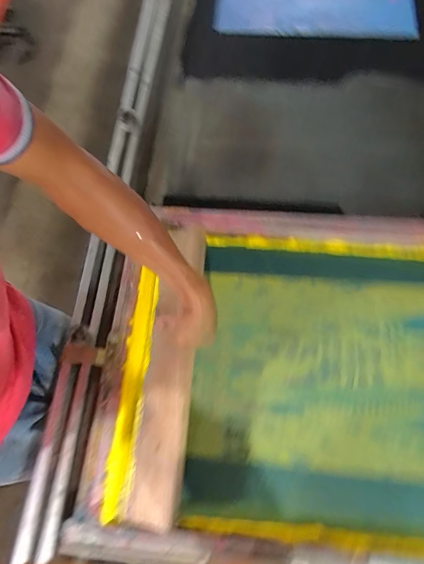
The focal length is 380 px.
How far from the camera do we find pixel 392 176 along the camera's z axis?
0.779m

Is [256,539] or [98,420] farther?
[98,420]

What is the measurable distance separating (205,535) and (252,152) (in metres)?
0.699

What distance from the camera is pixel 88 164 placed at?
44.7 centimetres

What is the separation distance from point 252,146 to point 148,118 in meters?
0.237

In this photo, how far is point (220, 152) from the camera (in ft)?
2.716

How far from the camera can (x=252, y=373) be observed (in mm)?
625

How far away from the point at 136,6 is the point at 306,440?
76.45 inches

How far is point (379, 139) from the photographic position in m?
0.785

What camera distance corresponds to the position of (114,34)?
5.660 ft

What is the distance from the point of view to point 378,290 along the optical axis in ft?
2.193

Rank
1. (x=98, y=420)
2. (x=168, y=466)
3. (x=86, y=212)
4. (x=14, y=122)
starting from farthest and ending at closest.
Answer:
(x=98, y=420), (x=168, y=466), (x=86, y=212), (x=14, y=122)

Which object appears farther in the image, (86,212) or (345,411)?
(345,411)

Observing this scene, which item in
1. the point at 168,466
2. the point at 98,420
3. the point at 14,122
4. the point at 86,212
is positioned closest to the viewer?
the point at 14,122

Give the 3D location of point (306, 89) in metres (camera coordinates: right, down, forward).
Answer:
(0.216, -0.440, 0.859)

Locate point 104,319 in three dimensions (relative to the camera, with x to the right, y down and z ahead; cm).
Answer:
(-18.6, 6.5, 65.2)

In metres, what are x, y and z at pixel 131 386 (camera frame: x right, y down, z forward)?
(-0.129, 0.168, 0.603)

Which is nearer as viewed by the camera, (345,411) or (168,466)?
(168,466)

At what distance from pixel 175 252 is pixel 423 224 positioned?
0.476 m

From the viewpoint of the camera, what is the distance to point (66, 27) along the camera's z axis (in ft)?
6.027

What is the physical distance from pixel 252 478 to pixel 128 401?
0.225 metres

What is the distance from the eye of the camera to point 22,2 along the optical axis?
1624 mm

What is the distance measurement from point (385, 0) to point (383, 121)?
0.465m
